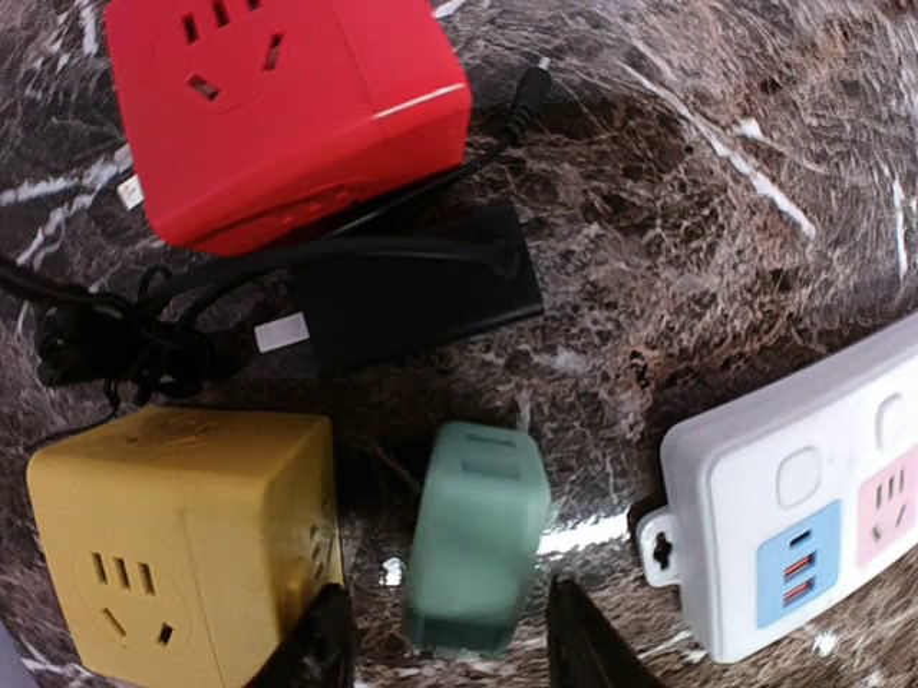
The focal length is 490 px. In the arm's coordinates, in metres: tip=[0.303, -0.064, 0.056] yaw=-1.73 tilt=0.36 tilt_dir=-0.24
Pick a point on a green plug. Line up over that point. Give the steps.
Green plug: at (485, 502)
Going straight down, the gripper lands at: (458, 602)
Gap right in the picture ≈ 0.005 m
Gap up in the picture ≈ 0.023 m
Picture right, in the arm's axes = (cos(yaw), sin(yaw)) = (cos(-1.73), sin(-1.73)) = (-0.159, -0.987)
Picture up, in the arm's axes = (-sin(yaw), cos(yaw)) = (0.987, -0.159)
Move = gap right × picture right + gap up × picture up = 0.005 × (-0.159, -0.987) + 0.023 × (0.987, -0.159) = (0.022, -0.009) m
New position = tip + move = (0.303, -0.064) + (0.022, -0.009) = (0.325, -0.073) m
Length of the move = √(0.022² + (-0.009)²) = 0.024 m
Lined up before moving (within 0.02 m)? 0.024 ≥ 0.02, so no
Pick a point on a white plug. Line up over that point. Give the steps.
White plug: at (792, 480)
Going straight down, the gripper lands at: (458, 602)
Gap right in the picture ≈ 0.091 m
Gap up in the picture ≈ 0.015 m
Picture right, in the arm's axes = (cos(yaw), sin(yaw)) = (cos(-1.73), sin(-1.73)) = (-0.159, -0.987)
Picture up, in the arm's axes = (-sin(yaw), cos(yaw)) = (0.987, -0.159)
Move = gap right × picture right + gap up × picture up = 0.091 × (-0.159, -0.987) + 0.015 × (0.987, -0.159) = (0.000, -0.092) m
New position = tip + move = (0.303, -0.064) + (0.000, -0.092) = (0.303, -0.156) m
Length of the move = √(0.000² + (-0.092)²) = 0.092 m
Lined up before moving (within 0.02 m)? 0.092 ≥ 0.02, so no
